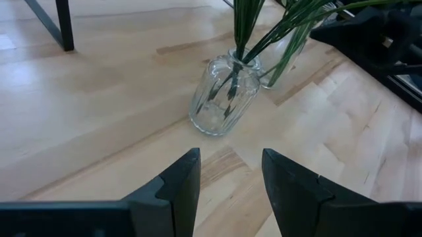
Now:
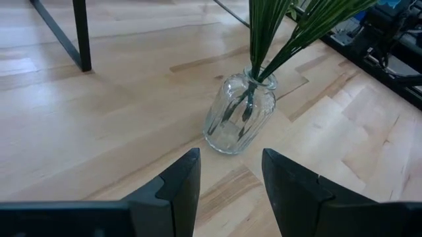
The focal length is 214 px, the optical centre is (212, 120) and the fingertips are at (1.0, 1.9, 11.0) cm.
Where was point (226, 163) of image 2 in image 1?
[211, 144]
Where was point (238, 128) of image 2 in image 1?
[222, 109]
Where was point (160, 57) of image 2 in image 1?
[147, 39]
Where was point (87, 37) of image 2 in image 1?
[68, 15]
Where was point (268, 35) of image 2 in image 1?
[252, 18]
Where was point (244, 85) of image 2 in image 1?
[229, 66]
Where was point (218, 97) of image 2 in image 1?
[203, 78]
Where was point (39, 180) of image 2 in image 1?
[21, 157]
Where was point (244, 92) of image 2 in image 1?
[229, 73]
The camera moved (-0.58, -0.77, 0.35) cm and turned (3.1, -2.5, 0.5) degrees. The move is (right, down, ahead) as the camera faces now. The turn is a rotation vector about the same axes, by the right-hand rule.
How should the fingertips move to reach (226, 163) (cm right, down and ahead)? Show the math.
In image 1: (211, 144)
Lens distortion: small
Without the rotation = (211, 144) rotated by (-3.1, 2.5, -0.5) degrees = (221, 156)
Disparity in y = 156 - 163 = -7 px, too small to triangulate
Depth by eye: about 24.1 cm
Right of the camera = (x - centre x) * depth / focal length = (226 - 212) * 24.1 / 214 = 1.6 cm
Down from the camera = (y - centre y) * depth / focal length = (163 - 120) * 24.1 / 214 = 4.8 cm
From the fingertips = (right, down, depth) - fingertips = (1.6, 4.8, 24.1) - (1.0, 1.9, 11.0) = (0.6, 2.9, 13.1) cm
Between the fingers? no
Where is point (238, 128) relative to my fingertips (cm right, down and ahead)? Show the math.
In image 1: (222, 109)
Lens distortion: small
Without the rotation = (222, 109) rotated by (-3.1, 2.5, -0.5) degrees = (231, 120)
Disparity in y = 120 - 128 = -8 px, too small to triangulate
Depth by eye: about 21.6 cm
Right of the camera = (x - centre x) * depth / focal length = (238 - 212) * 21.6 / 214 = 2.6 cm
Down from the camera = (y - centre y) * depth / focal length = (128 - 120) * 21.6 / 214 = 0.8 cm
From the fingertips = (right, down, depth) - fingertips = (2.6, 0.8, 21.6) - (1.0, 1.9, 11.0) = (1.6, -1.1, 10.6) cm
Between the fingers? no
